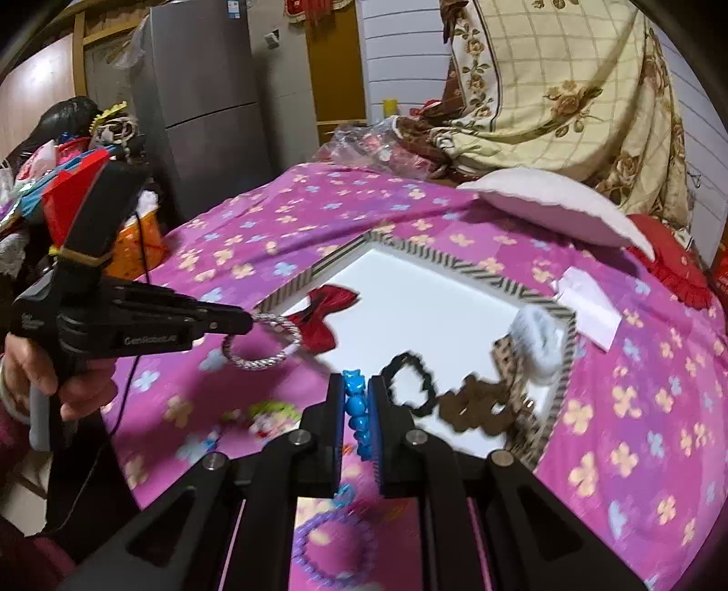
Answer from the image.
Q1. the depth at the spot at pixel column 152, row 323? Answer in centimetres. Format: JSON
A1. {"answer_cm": 11.4}

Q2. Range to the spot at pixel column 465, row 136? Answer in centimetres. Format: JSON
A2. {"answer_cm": 71.9}

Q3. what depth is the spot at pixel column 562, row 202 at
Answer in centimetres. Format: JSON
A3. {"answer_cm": 36.2}

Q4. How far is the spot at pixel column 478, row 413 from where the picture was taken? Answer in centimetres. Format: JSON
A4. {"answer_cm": 21.2}

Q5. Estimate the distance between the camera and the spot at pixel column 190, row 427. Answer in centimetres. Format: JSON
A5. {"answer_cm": 24.1}

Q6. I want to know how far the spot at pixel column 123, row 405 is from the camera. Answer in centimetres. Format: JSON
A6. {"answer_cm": 25.3}

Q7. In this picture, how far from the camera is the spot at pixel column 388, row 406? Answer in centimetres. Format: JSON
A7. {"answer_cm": 9.2}

